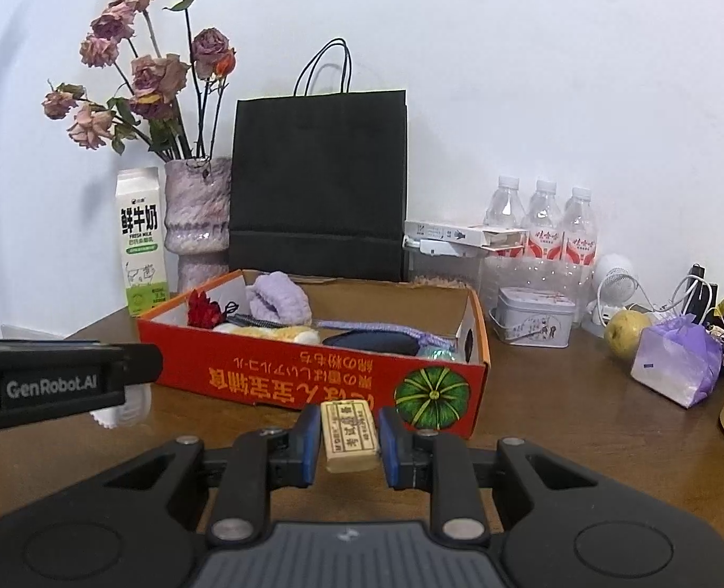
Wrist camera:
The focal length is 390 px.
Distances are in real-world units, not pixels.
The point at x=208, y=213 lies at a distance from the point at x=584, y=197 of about 0.568 m.
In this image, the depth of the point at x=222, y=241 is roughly 0.560 m.
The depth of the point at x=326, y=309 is 0.534 m.
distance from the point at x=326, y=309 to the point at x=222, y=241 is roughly 0.191 m
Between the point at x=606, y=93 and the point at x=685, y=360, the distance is 0.443 m.
